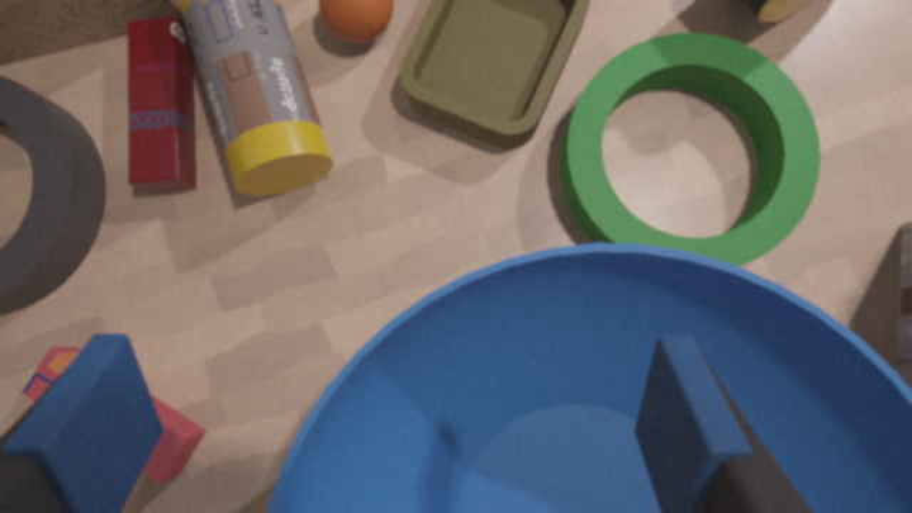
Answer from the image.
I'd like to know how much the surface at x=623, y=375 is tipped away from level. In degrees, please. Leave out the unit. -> 38
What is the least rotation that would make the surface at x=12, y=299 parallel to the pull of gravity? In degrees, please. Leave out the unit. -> 0
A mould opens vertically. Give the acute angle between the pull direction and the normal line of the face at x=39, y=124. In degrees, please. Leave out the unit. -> 0
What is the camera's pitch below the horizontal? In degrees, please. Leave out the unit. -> 82
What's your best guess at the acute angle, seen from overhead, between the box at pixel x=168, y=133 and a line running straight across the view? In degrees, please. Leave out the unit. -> 85
